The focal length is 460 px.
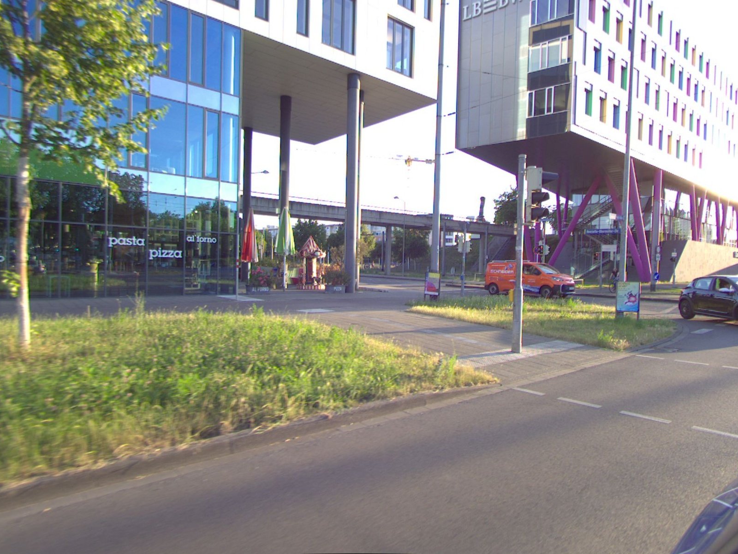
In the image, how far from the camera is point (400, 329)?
9.66 meters

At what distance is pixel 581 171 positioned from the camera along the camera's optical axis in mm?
53218

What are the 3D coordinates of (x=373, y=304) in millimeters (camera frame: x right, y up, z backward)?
(147, -908, -15940)

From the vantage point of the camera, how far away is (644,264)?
50.5m

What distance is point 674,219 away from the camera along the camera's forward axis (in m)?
58.9

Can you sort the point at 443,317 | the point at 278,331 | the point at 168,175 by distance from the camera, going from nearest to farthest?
the point at 278,331, the point at 443,317, the point at 168,175

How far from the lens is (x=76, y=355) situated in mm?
5928

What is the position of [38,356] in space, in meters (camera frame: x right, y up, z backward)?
(-4.37, -1.01, -5.97)

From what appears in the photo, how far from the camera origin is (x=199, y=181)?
17848 millimetres

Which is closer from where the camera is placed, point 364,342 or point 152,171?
point 364,342

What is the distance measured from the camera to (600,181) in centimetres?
5429

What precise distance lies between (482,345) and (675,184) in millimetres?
63348

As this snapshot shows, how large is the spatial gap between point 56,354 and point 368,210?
4590 centimetres

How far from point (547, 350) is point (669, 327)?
568 centimetres

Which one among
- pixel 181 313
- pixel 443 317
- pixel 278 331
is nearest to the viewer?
pixel 278 331

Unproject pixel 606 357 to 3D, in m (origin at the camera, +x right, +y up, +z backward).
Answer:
(4.19, -1.36, -8.19)

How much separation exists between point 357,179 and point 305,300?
36.0ft

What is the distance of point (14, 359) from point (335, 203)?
144 feet

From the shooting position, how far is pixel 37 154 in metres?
6.10

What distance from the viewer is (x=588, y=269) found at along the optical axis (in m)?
56.0

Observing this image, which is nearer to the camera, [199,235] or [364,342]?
[364,342]

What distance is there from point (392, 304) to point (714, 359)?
9575mm

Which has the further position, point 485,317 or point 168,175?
point 168,175
